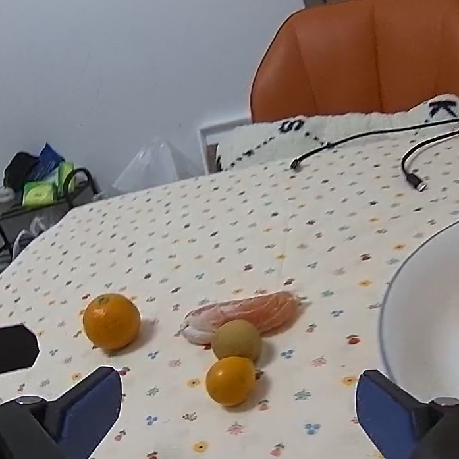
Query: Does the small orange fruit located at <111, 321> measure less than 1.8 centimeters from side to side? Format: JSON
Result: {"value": false}
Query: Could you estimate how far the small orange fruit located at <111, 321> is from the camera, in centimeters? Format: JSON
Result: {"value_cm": 30.6}
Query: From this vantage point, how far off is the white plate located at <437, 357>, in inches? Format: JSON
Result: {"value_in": 8.3}
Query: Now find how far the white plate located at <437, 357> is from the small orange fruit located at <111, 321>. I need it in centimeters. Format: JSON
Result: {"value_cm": 19.7}
